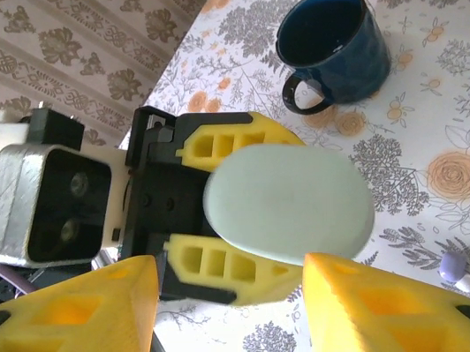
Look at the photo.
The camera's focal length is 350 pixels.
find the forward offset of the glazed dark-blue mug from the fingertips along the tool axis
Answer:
31.6 centimeters
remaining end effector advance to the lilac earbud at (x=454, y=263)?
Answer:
11.1 centimeters
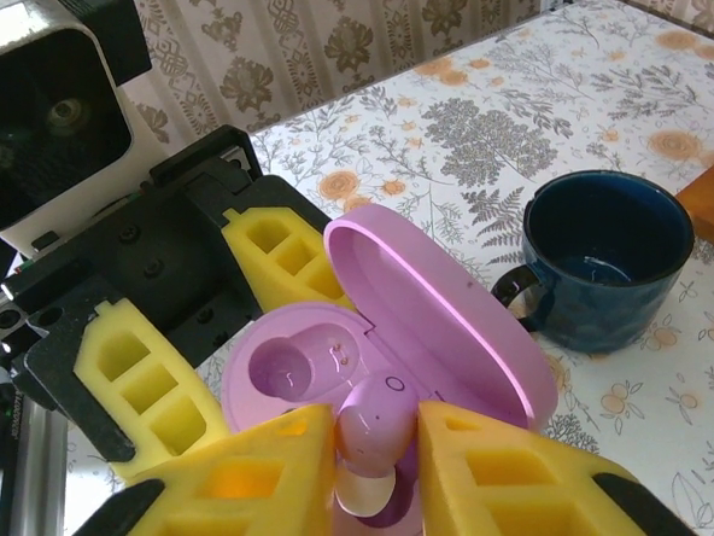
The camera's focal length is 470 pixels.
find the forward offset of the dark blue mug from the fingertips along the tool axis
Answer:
22.0 centimeters
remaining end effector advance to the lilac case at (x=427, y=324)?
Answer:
2.7 centimeters
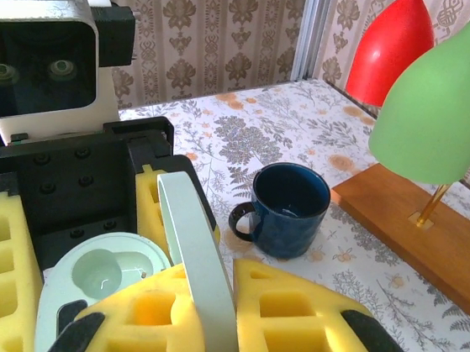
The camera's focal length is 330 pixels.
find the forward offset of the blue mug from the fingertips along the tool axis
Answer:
29.4 centimeters
